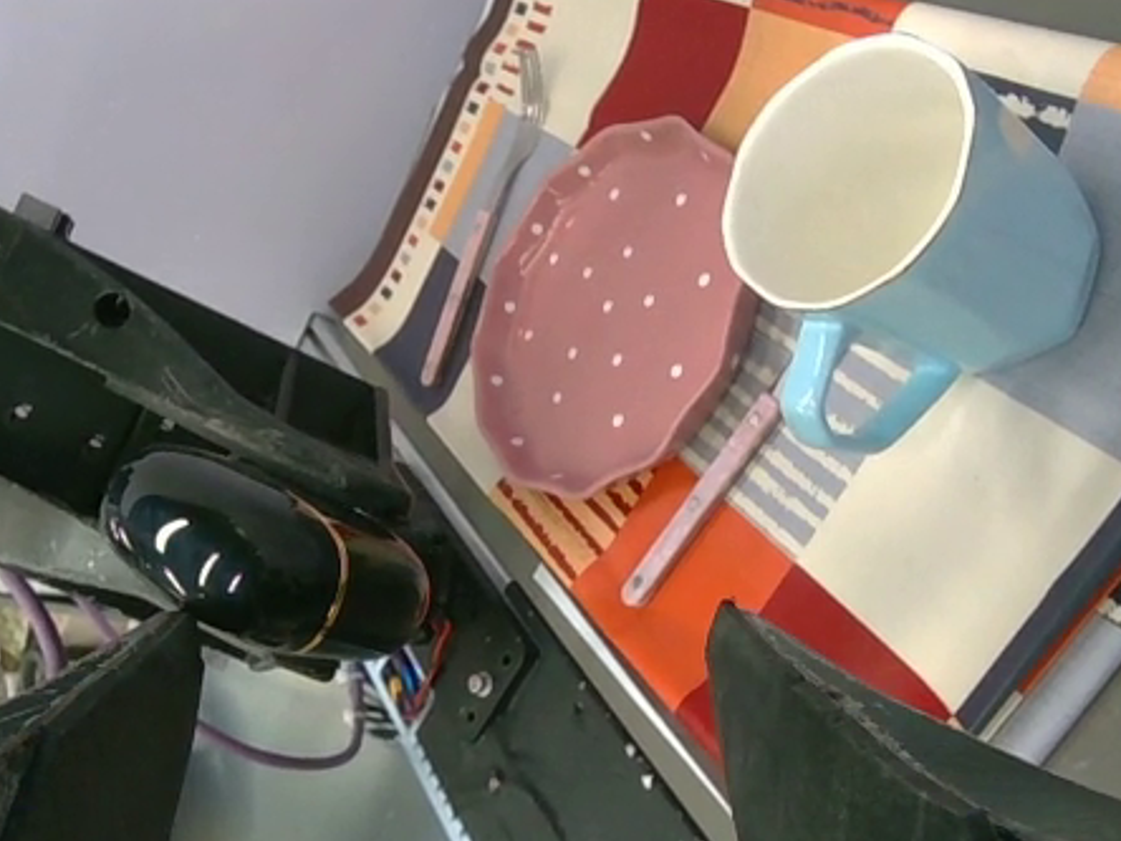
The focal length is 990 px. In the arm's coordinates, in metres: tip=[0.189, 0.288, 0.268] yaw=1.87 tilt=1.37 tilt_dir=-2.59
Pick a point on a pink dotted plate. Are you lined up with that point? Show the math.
Pink dotted plate: pixel (614, 329)
Where the gripper would land if lowered vertically: (1109, 759)
Offset right in the image: about -0.178 m
Offset up in the image: about 0.229 m
Image right, in the arm's axes = (cos(yaw), sin(yaw)) = (cos(1.87), sin(1.87)) = (-0.295, 0.956)
Image up, in the arm's axes = (-sin(yaw), cos(yaw)) = (-0.956, -0.295)
Move = offset right * image right + offset up * image up = -0.178 * (-0.295, 0.956) + 0.229 * (-0.956, -0.295) = (-0.166, -0.238) m
Goal = tip + move = (0.189, 0.288) + (-0.166, -0.238) = (0.023, 0.050) m
Length of the move = sqrt((-0.166)^2 + (-0.238)^2) = 0.290 m
Lined up (within 0.02 m)? 0.290 >= 0.02, so no
